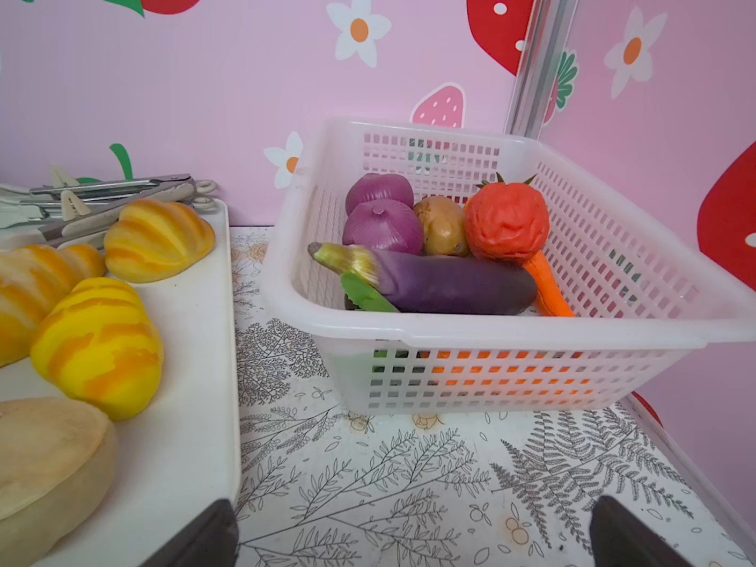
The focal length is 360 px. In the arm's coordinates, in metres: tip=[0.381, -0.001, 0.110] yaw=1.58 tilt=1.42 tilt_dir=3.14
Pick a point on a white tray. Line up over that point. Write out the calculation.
White tray: at (194, 390)
Going straight down, the gripper lands: below the image
Gap right in the image: about -0.126 m
Gap up in the image: about 0.111 m
Image right, in the arm's axes = (cos(yaw), sin(yaw)) = (cos(1.58), sin(1.58)) = (-0.009, 1.000)
Image up, in the arm's axes = (-sin(yaw), cos(yaw)) = (-1.000, -0.009)
Move = gap right * image right + gap up * image up = -0.126 * (-0.009, 1.000) + 0.111 * (-1.000, -0.009) = (-0.110, -0.127) m
New position = tip + move = (0.381, -0.001) + (-0.110, -0.127) = (0.271, -0.128) m
Distance to move = sqrt((-0.110)^2 + (-0.127)^2) = 0.168 m
Lined up before moving (within 0.02 m)? 0.168 >= 0.02, so no
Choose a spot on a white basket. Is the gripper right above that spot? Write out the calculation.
White basket: at (517, 334)
Going straight down, the gripper lands: below the image
Gap right in the image: about 0.045 m
Gap up in the image: about 0.071 m
Image right, in the arm's axes = (cos(yaw), sin(yaw)) = (cos(1.58), sin(1.58)) = (-0.009, 1.000)
Image up, in the arm's axes = (-sin(yaw), cos(yaw)) = (-1.000, -0.009)
Move = gap right * image right + gap up * image up = 0.045 * (-0.009, 1.000) + 0.071 * (-1.000, -0.009) = (-0.071, 0.044) m
New position = tip + move = (0.381, -0.001) + (-0.071, 0.044) = (0.310, 0.043) m
Distance to move = sqrt((-0.071)^2 + 0.044^2) = 0.084 m
Lined up (within 0.02 m)? 0.084 >= 0.02, so no
